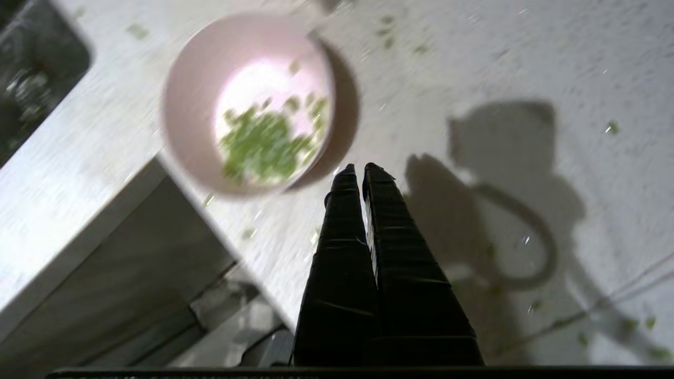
In this image, is the surface at (512, 298) over 120mm away from the camera? Reply YES or NO. YES
In this image, is the surface at (475, 173) over 300mm away from the camera? Reply YES or NO. NO
In this image, is the surface at (510, 116) over 400mm away from the camera? Reply YES or NO. NO
